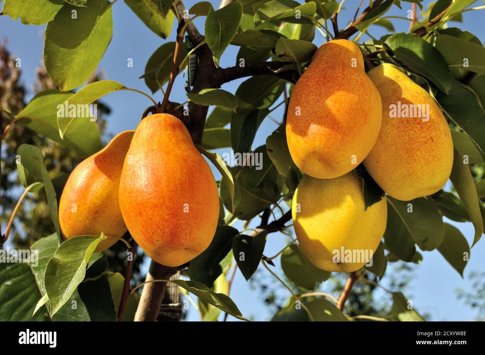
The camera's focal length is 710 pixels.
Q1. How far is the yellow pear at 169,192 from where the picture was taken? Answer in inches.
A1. 17.0 inches

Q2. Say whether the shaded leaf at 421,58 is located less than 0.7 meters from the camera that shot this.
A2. Yes

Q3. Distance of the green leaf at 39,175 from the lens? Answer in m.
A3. 0.569 meters

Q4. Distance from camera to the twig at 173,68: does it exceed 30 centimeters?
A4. Yes

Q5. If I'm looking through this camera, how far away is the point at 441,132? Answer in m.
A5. 0.490 meters

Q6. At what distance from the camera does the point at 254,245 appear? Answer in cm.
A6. 56.3 centimeters

